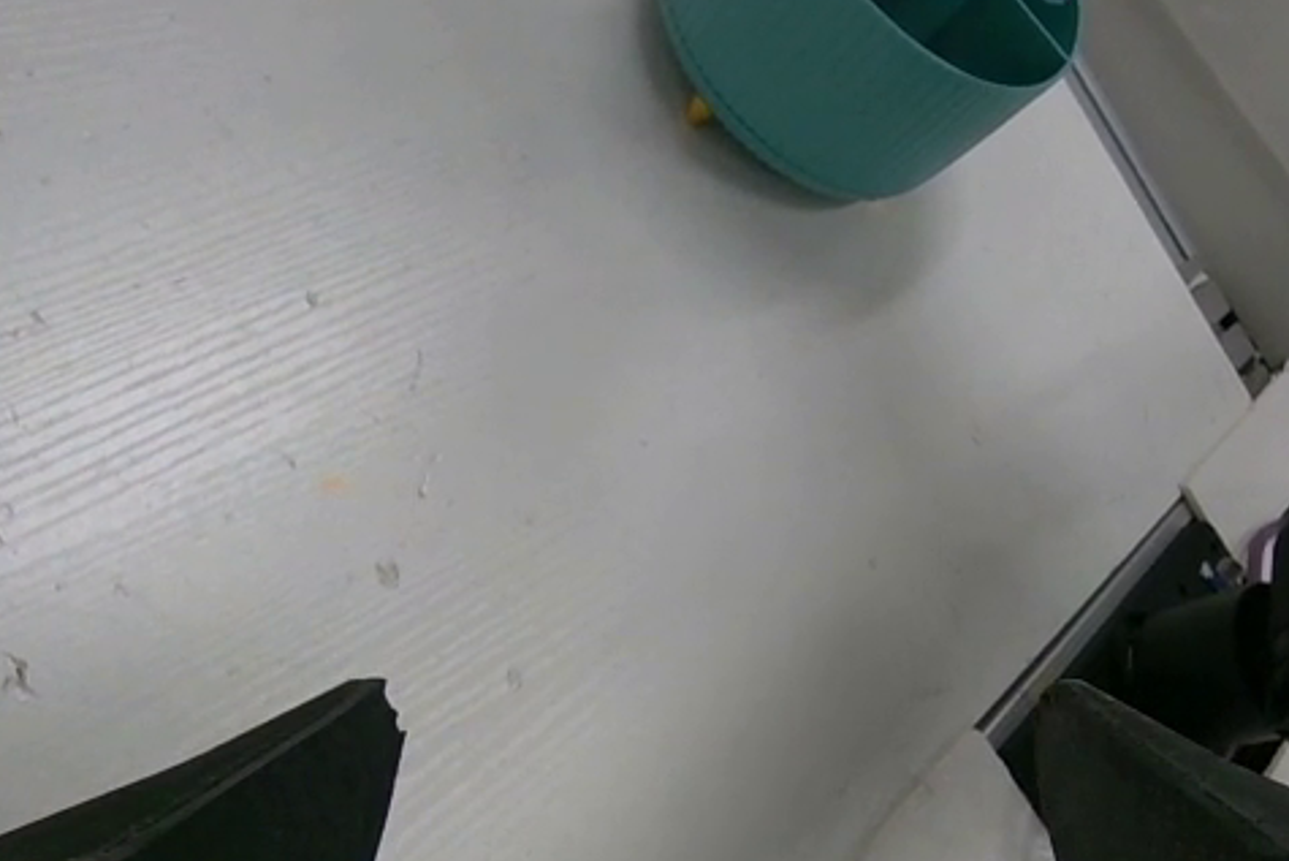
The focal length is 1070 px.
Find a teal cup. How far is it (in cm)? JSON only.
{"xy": [858, 47], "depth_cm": 34.1}
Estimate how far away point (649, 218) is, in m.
0.381
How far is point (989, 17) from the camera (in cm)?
38.6
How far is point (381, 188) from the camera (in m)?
0.326
